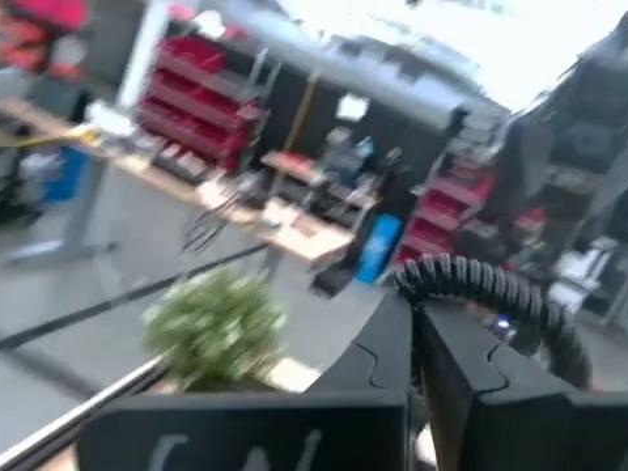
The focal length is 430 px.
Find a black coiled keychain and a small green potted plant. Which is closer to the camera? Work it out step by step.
Black coiled keychain: pixel (438, 275), depth ≈ 10.2 cm
Small green potted plant: pixel (213, 322), depth ≈ 56.3 cm
Comparison: 10.2 < 56.3
Answer: black coiled keychain
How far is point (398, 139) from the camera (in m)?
4.681
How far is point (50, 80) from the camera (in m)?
2.125
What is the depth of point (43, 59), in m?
2.272
